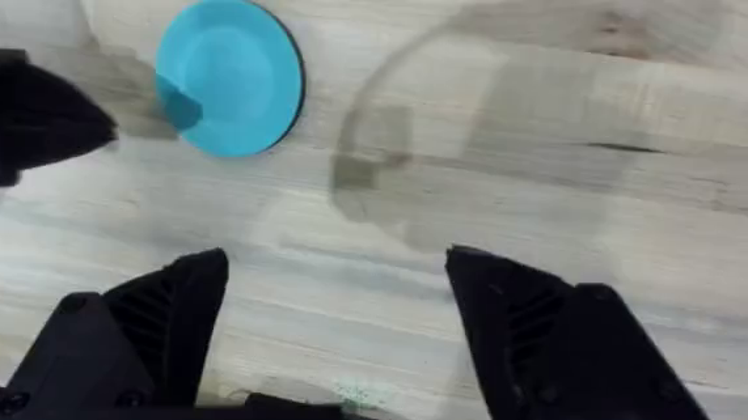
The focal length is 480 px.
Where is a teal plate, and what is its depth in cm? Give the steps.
Position in the image: (231, 85)
Edge pixels: (156, 78), (303, 78)
Apparent size = 303 - 156 = 147 px
True size ~ 11.6 cm
Distance from the camera = focal length * true size / apparent size = 480 * 11.6 / 147 = 37.9 cm
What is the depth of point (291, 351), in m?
0.435
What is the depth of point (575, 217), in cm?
35.4
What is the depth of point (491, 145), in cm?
34.9
